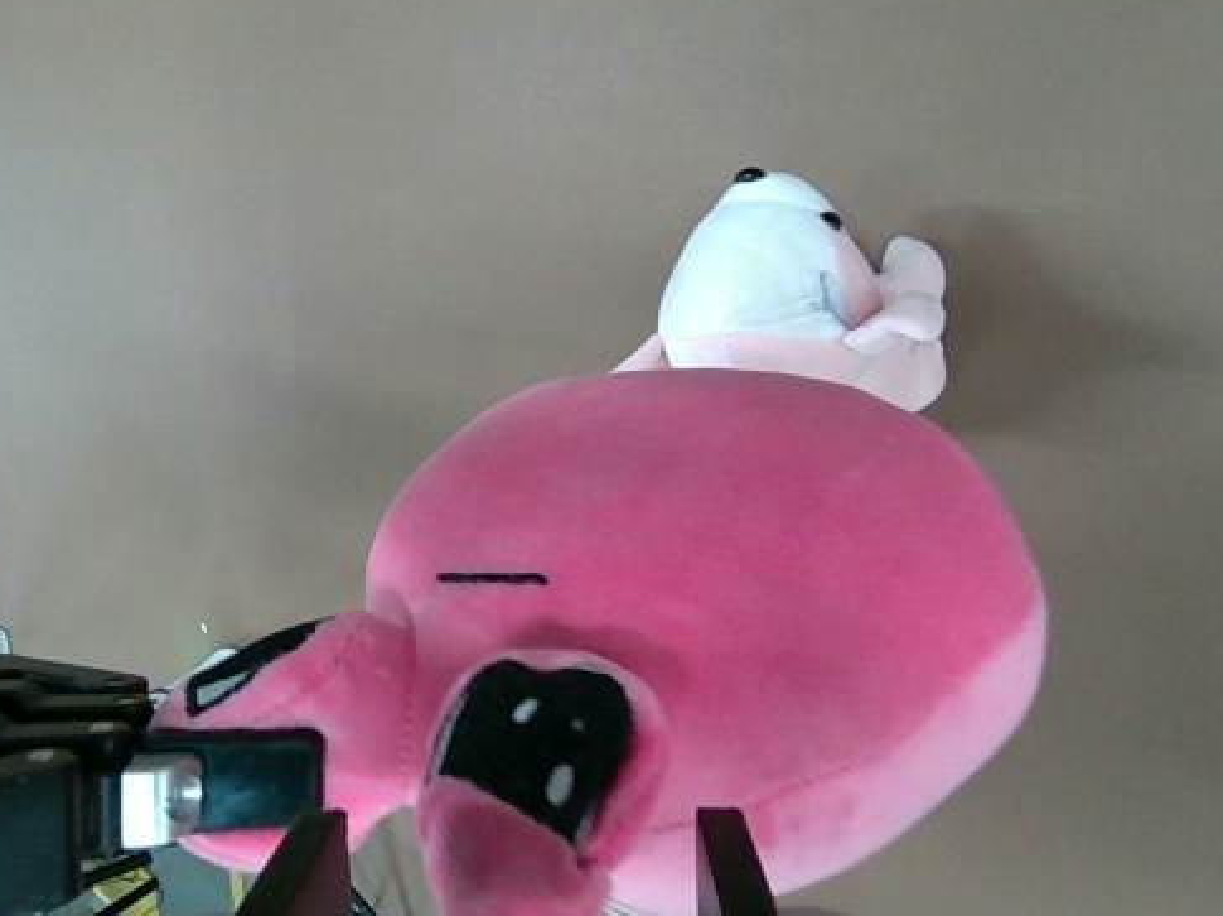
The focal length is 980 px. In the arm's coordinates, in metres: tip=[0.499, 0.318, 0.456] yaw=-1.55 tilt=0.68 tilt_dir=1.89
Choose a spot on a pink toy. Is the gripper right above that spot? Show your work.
Pink toy: pixel (669, 594)
Spot straight below the gripper: (519, 851)
Offset right in the image ≈ -0.007 m (measured parallel to the ground, though from here the point appears right of the landing spot)
Offset up in the image ≈ 0.025 m
Image right, in the arm's axes = (cos(yaw), sin(yaw)) = (cos(-1.55), sin(-1.55)) = (0.021, -1.000)
Image up, in the arm's axes = (-sin(yaw), cos(yaw)) = (1.000, 0.021)
Move = offset right × image right + offset up × image up = -0.007 × (0.021, -1.000) + 0.025 × (1.000, 0.021) = (0.025, 0.008) m
New position = tip + move = (0.499, 0.318) + (0.025, 0.008) = (0.524, 0.326) m
Length of the move = √(0.025² + 0.008²) = 0.026 m
Lined up (within 0.02 m)? 0.026 ≥ 0.02, so no
